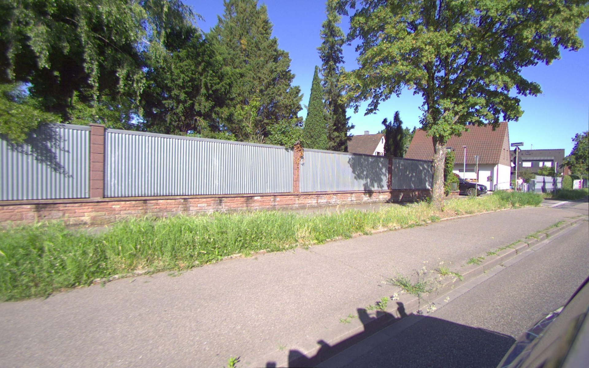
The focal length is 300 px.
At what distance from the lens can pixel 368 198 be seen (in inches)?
546

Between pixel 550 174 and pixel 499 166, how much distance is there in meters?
10.3

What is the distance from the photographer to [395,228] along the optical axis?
781 centimetres

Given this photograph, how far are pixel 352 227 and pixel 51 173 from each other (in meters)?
6.73

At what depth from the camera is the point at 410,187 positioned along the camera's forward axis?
53.5 ft

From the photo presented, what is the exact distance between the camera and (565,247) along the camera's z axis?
23.0ft

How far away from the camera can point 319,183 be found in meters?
11.7

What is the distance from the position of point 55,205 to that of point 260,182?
5400 mm

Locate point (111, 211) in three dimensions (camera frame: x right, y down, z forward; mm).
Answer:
(-4252, 702, 7226)

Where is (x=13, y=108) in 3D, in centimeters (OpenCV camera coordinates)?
(-553, -138, 608)

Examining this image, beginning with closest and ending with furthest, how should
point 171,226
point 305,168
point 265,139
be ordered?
point 171,226
point 265,139
point 305,168

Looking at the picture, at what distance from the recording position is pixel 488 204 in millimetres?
13755

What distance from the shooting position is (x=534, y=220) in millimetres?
10233

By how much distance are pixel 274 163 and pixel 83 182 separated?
5.39 metres

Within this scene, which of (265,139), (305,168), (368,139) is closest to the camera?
(265,139)

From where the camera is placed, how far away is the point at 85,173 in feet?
22.7

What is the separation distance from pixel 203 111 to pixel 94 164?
4.22 m

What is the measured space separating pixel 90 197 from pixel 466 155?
3694 centimetres

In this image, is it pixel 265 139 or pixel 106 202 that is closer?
pixel 106 202

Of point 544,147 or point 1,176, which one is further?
point 544,147

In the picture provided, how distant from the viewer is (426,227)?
8212 millimetres

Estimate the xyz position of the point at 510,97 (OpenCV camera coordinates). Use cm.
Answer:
(734, -268, 1016)

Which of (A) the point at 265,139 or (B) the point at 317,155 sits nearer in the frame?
(A) the point at 265,139
